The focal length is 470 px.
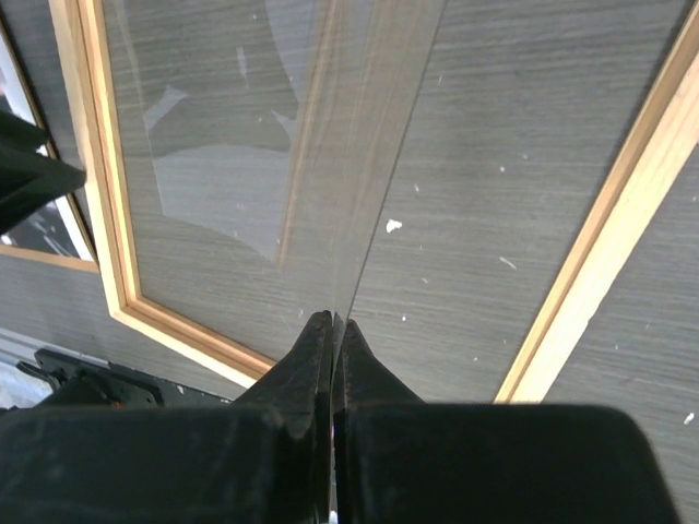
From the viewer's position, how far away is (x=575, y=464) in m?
0.032

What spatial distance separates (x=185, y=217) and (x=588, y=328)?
269mm

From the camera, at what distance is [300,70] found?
0.247 meters

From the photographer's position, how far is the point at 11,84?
34.5cm

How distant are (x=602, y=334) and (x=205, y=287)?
272 millimetres

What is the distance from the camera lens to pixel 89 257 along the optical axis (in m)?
0.405

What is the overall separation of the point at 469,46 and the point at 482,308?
5.40 inches

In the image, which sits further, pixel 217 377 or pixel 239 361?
pixel 217 377

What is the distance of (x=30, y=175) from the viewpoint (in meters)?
0.288

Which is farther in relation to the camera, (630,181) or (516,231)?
(516,231)

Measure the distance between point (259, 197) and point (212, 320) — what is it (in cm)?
13.4

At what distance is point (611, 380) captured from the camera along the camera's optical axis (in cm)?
25.5

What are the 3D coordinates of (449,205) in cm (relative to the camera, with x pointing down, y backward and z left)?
(-2.9, -24.7, -5.2)

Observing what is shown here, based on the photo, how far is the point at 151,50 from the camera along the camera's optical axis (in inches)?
11.06

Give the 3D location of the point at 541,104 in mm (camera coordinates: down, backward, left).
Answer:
(-69, -206, -83)

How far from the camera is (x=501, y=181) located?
22.9cm

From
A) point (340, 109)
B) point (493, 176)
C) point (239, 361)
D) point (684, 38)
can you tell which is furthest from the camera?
point (239, 361)

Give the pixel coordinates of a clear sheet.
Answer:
(247, 164)
